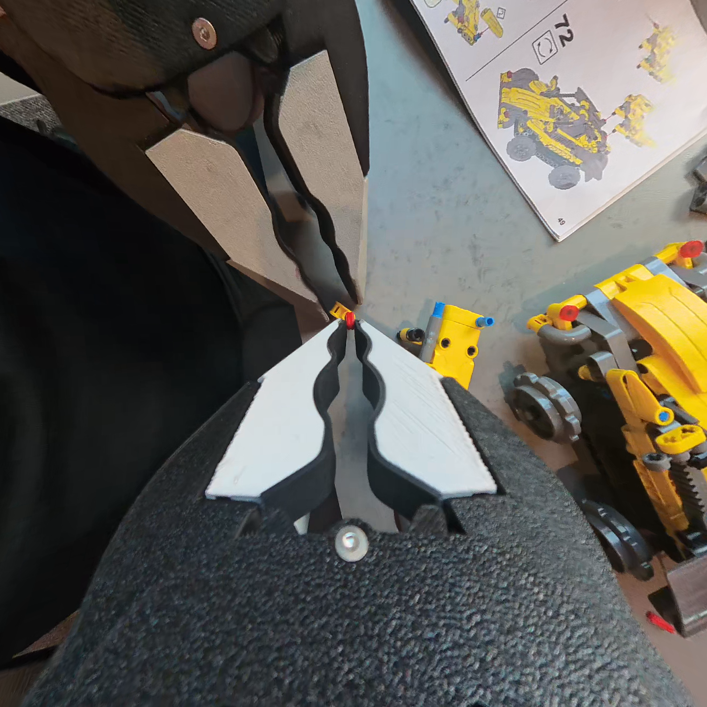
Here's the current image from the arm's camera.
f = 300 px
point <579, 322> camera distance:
14.6 centimetres
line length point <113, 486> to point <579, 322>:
25.9 centimetres
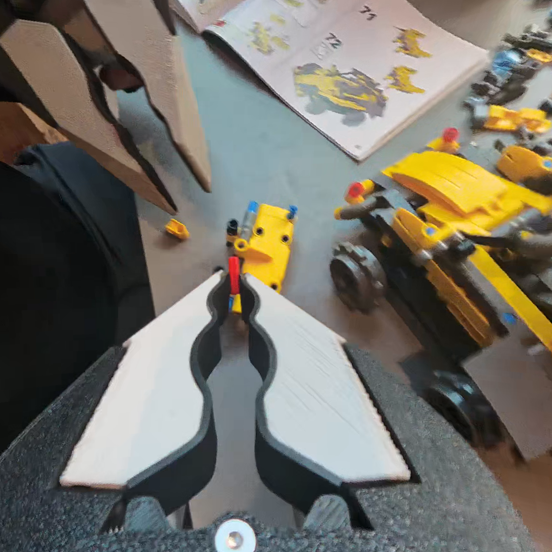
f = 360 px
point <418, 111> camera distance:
27.3 centimetres
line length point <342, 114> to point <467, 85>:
8.8 centimetres
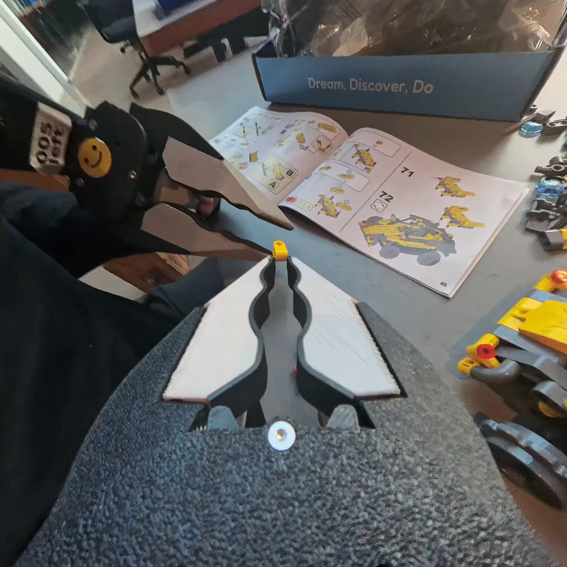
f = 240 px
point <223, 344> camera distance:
7.9 centimetres
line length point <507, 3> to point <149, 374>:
37.6 centimetres
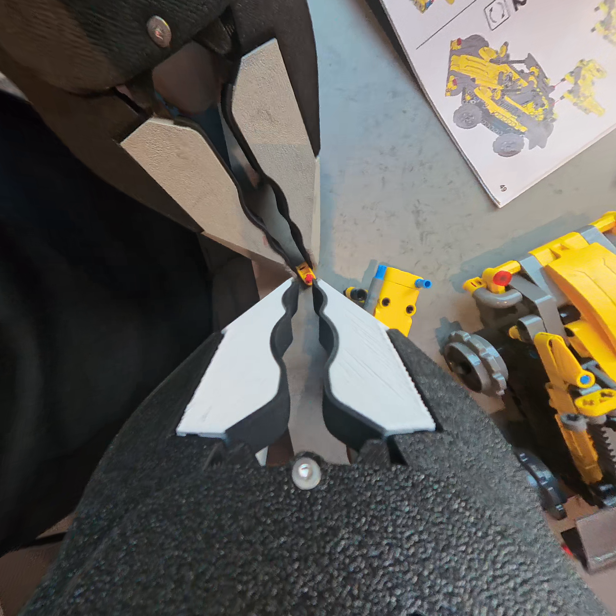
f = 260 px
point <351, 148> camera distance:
15.7 centimetres
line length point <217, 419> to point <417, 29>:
21.2 centimetres
